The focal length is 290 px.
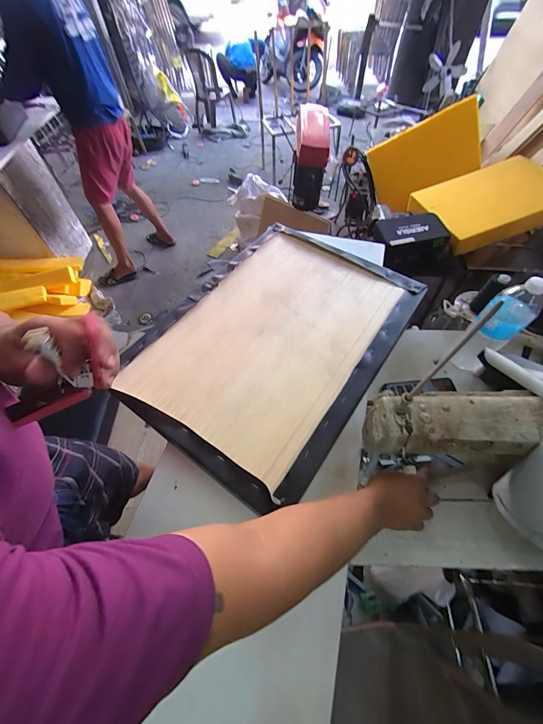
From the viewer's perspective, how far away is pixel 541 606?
98.4 centimetres

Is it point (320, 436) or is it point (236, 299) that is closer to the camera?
point (320, 436)

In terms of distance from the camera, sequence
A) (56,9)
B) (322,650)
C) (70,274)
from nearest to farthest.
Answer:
(322,650)
(56,9)
(70,274)

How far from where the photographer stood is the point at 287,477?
1.536 ft

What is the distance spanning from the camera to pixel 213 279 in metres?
0.710

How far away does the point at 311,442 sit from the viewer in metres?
0.499

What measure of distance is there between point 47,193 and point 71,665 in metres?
2.711

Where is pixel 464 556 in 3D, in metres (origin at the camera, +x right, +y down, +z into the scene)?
(0.342, 0.344, 0.513)

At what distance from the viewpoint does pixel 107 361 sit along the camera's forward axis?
0.301 meters

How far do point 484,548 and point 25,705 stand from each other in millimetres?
653

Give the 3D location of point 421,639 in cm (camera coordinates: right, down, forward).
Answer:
(35.4, 65.7, 68.4)

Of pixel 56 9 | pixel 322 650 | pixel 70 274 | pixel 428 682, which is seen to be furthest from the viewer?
pixel 70 274

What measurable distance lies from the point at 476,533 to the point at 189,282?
2157mm

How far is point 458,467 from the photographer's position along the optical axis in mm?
592

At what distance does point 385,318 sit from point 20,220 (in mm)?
2383

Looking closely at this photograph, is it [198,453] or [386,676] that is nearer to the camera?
[198,453]

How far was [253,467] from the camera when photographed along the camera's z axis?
47.4 centimetres

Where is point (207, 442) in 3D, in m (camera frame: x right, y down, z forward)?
(-0.110, 0.138, 0.498)

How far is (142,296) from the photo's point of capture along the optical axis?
84.78 inches

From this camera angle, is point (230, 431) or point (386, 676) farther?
point (386, 676)

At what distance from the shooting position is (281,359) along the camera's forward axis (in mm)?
584

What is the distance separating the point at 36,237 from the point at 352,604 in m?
2.711

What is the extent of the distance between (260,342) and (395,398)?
0.946 feet
